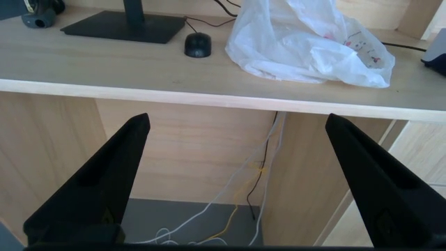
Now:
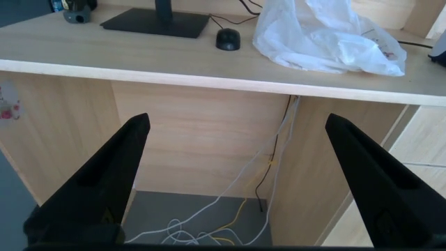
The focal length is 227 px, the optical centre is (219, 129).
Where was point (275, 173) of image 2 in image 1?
[267, 180]
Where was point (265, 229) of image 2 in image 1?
[257, 238]
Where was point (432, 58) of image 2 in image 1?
[425, 63]
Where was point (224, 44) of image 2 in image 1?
[193, 51]
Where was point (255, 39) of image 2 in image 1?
[227, 44]
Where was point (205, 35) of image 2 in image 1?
[176, 40]
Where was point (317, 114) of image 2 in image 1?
[305, 122]
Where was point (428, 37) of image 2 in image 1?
[423, 38]
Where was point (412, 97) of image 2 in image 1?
[399, 111]
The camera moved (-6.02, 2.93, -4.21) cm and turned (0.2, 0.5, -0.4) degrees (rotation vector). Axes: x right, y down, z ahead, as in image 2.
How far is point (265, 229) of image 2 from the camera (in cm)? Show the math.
Same point in image 1: (257, 238)
Lens distortion: small
Without the rotation = (257, 238) rotated by (-0.2, -0.5, 0.4) degrees = (254, 239)
Parallax in x = 254 - 265 = -11 px
Pixels from centre = 254 - 219 = 35 px
Depth = (focal length × move right - pixels from centre × move ahead) / parallax = (227 × (-6.02) - 35 × (-4.21)) / (-11) = (-1366.54 - (-147.35)) / (-11) = -1219.19 / (-11) = 110.8 cm
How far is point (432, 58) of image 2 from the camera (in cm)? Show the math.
Same point in image 1: (425, 63)
Lens distortion: too large to triangulate
Estimated depth ≈ 48.9 cm
